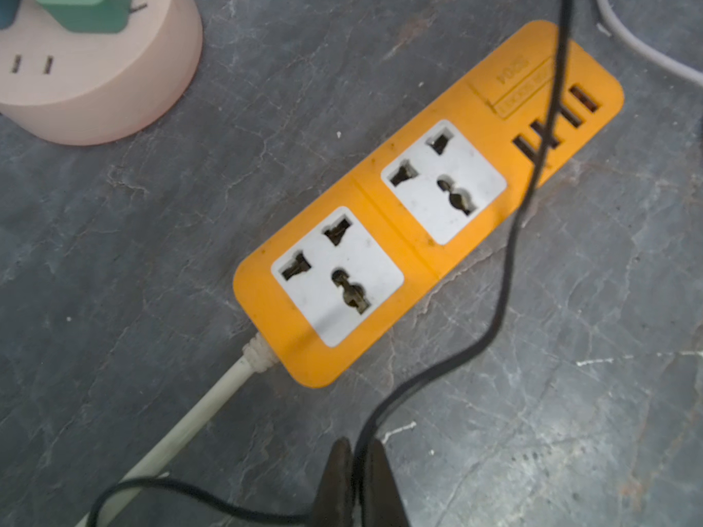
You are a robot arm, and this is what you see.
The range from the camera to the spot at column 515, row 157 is 124 millimetres.
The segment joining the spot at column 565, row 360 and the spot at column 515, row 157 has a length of 79 millimetres.
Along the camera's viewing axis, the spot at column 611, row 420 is 134 millimetres out.
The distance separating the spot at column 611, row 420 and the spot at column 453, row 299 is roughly 75 millimetres.
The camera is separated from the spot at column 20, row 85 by 135 millimetres.
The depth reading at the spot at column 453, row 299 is 145 millimetres.
